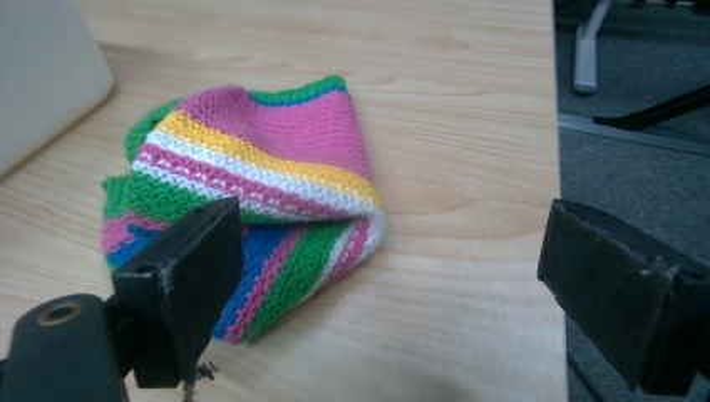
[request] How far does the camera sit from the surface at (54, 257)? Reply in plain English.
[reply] The camera is 17.0 centimeters from the surface at (54, 257).
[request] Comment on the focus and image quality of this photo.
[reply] The image is a little soft and grainy, but the main objects are still easy to make out.
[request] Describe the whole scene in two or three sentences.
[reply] A crumpled knitted cloth with pink, green, blue, yellow and white stripes lies on a light wood-grain tabletop between two dark gripper fingers. Part of a smooth, pale object is visible at the top left. Past the table's right edge is a dark grey floor with what look like furniture legs.
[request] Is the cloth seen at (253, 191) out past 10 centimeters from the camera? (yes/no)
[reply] Yes
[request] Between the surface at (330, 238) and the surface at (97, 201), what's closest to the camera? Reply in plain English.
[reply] The closer one is the surface at (330, 238).
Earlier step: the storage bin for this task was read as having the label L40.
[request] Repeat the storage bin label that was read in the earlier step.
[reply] The storage bin label was L40.
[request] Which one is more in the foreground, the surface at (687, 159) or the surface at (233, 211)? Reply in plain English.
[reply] The surface at (233, 211) is nearer.
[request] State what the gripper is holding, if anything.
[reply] Nothing, the jaws are open
